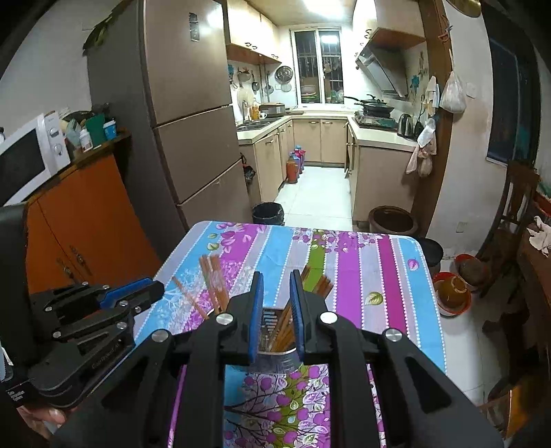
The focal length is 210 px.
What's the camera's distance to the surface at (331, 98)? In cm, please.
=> The surface at (331, 98) sits about 286.2 cm away.
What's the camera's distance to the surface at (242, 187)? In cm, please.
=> The surface at (242, 187) sits about 133.6 cm away.
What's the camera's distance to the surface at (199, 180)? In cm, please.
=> The surface at (199, 180) sits about 92.8 cm away.
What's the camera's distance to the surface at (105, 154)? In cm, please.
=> The surface at (105, 154) sits about 63.3 cm away.
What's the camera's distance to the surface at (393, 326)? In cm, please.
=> The surface at (393, 326) sits about 36.8 cm away.
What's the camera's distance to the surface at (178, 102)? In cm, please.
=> The surface at (178, 102) sits about 68.9 cm away.
